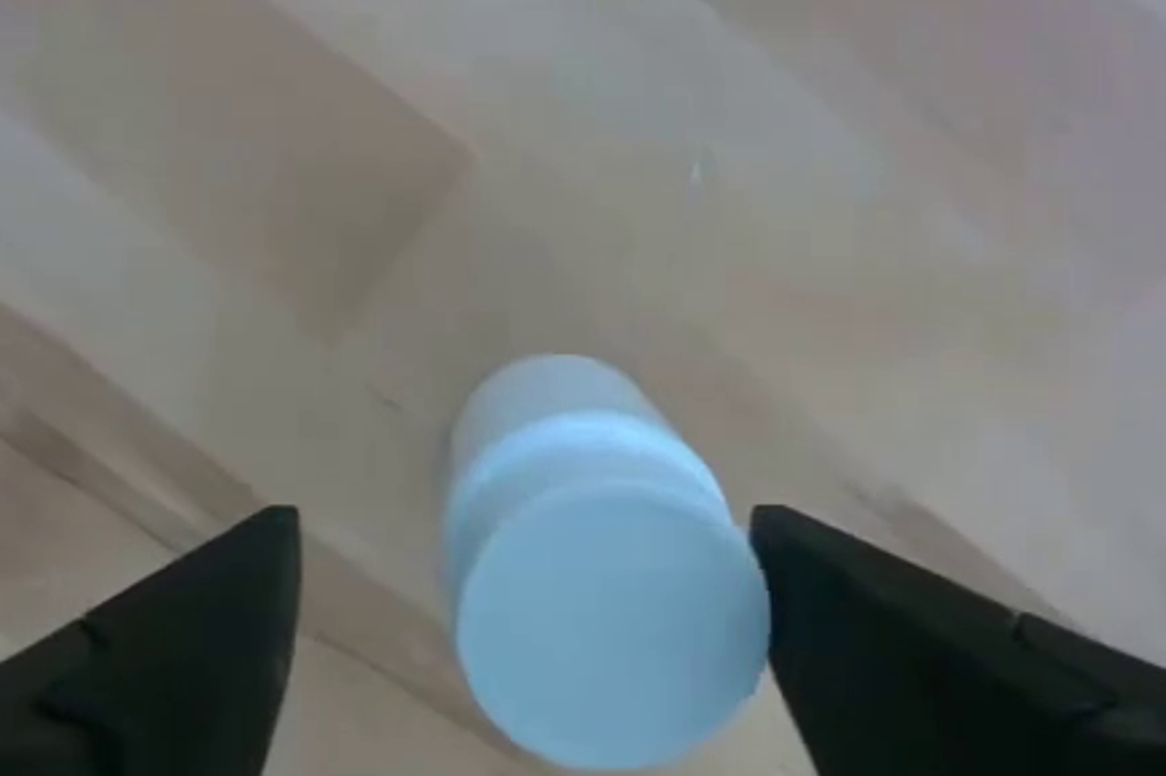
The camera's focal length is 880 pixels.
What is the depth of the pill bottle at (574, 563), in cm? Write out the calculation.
Real size ≈ 3.4 cm
Edges: (444, 563), (758, 563)
Size in the image = 758 − 444 = 314 px
Depth = focal length × real size / size in the image = 880 × 3.4 / 314 = 9.5 cm
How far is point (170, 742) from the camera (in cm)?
6.6
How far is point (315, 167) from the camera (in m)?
0.156
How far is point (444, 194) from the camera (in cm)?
15.7
